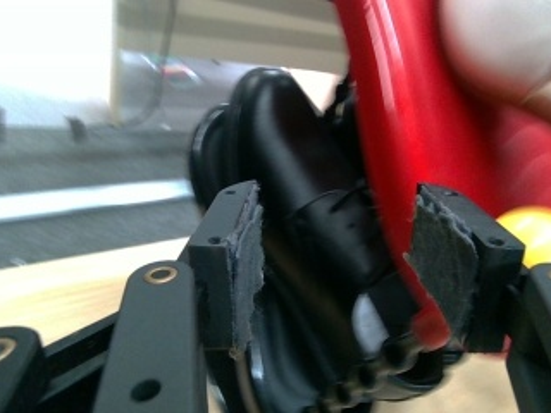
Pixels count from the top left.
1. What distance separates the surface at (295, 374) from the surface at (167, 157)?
Somewhere around 1381 mm.
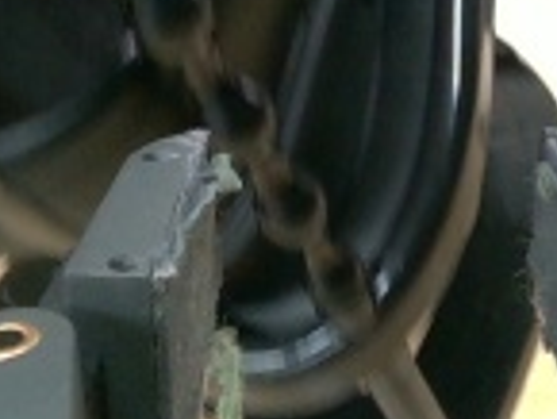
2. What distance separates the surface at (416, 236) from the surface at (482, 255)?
Somewhere around 123 mm.
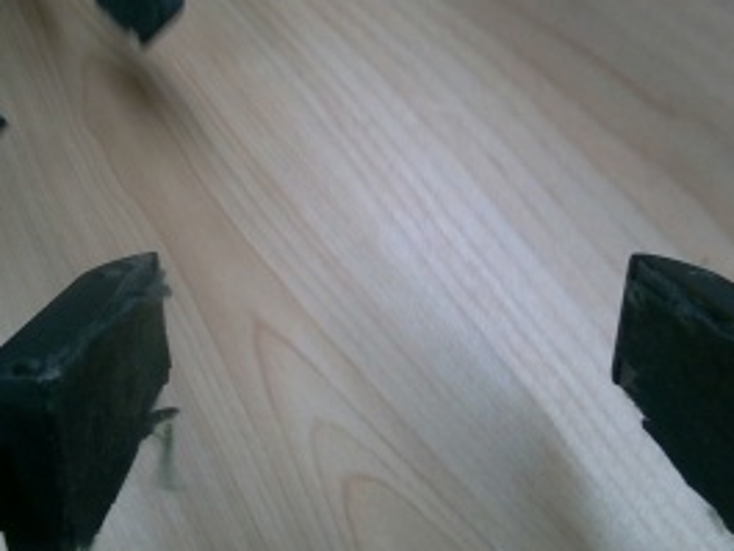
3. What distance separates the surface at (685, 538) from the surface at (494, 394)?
Somewhere around 48 mm.
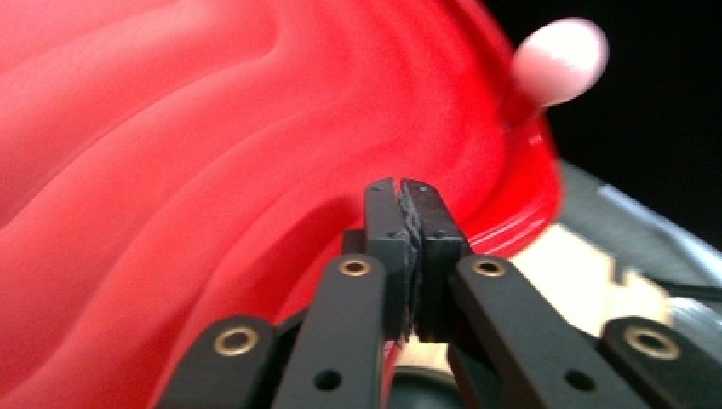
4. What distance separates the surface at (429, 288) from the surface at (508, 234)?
Somewhere around 41 mm.
